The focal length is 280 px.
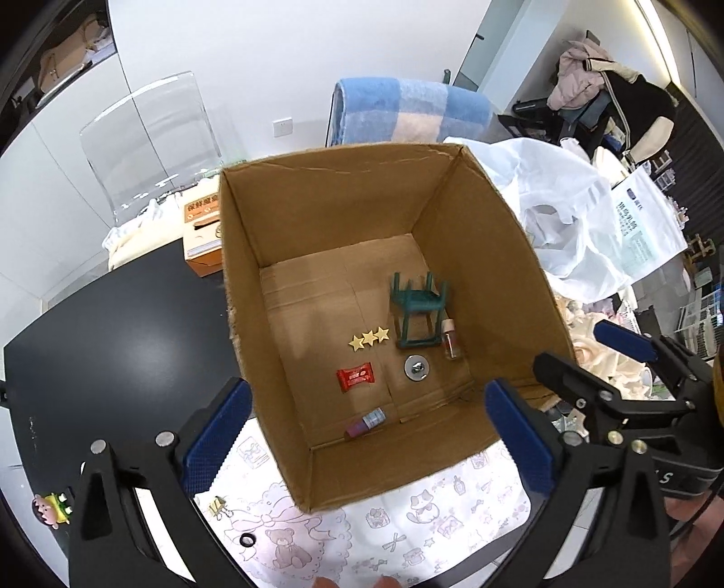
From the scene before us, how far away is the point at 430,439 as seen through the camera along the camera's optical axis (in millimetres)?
250

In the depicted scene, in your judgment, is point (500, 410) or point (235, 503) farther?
point (235, 503)

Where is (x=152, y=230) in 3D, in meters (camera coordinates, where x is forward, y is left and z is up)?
(0.655, 0.674, 0.212)

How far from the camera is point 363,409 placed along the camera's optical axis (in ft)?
1.176

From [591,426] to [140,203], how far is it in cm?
111.3

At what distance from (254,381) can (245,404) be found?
69 mm

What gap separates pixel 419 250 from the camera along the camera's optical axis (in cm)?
45.6

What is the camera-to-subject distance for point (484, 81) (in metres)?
1.895

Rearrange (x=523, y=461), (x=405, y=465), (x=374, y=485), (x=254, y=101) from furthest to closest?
(x=254, y=101) > (x=405, y=465) > (x=374, y=485) > (x=523, y=461)

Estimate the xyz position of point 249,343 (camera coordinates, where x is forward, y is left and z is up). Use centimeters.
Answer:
(19.2, 8.9, -3.3)

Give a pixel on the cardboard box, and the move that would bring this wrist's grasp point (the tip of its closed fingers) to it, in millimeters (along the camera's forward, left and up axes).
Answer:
(335,199), offset (184, 39, 152)

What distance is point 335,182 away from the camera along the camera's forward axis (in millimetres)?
285

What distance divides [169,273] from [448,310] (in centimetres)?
46.5

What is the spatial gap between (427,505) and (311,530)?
17.8cm

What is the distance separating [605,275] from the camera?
367 millimetres

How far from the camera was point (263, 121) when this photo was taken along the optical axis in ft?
3.057

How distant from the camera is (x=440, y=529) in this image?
12.56 inches

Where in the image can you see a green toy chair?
[419, 312]

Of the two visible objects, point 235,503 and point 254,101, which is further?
point 254,101

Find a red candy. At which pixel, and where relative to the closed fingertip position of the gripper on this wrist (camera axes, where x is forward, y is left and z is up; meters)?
(356, 376), offset (0.230, 0.015, -0.070)
